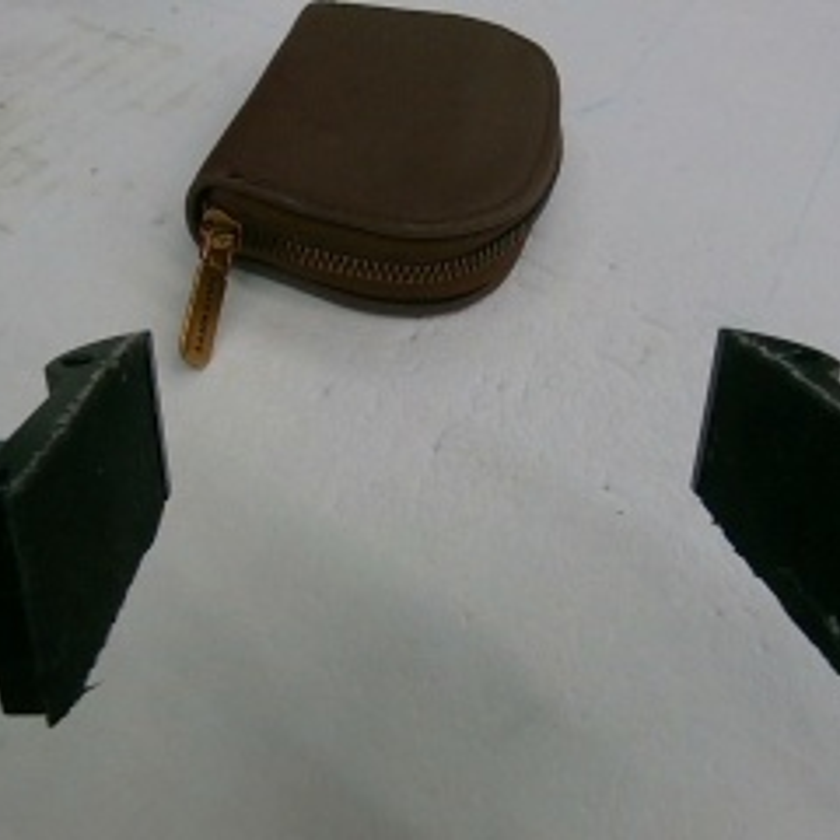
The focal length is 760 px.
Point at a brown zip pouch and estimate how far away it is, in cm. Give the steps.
Position in the image: (390, 148)
Opposite edges: (194, 185), (551, 185)
Span in pixels = 551 - 194 = 357 px
True span ≈ 8.7 cm
Depth = focal length · true span / span in pixels = 760 · 8.7 / 357 = 18.5 cm
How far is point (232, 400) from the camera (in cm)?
17.2
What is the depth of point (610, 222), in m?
0.219
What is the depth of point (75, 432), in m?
0.082
